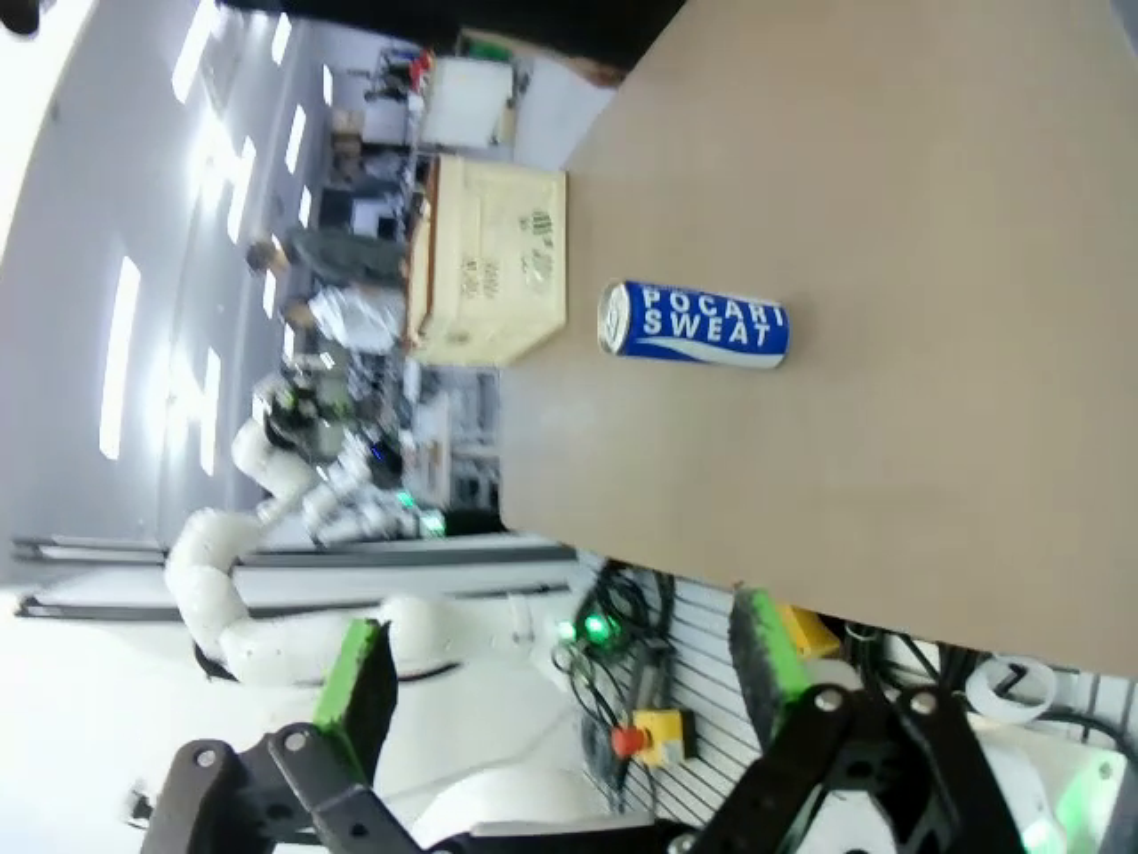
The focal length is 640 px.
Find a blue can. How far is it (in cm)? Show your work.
Position in the image: (646, 321)
Endpoints: (689, 361), (697, 290)
Size in the image = sqrt((697 - 689)**2 + (361 - 290)**2) = 71 px
Physical size ~ 4.9 cm
Depth = focal length * physical size / size in the image = 640 * 4.9 / 71 = 44.2 cm
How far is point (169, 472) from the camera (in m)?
3.98
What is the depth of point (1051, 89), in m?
0.22
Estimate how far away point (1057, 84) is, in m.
0.22
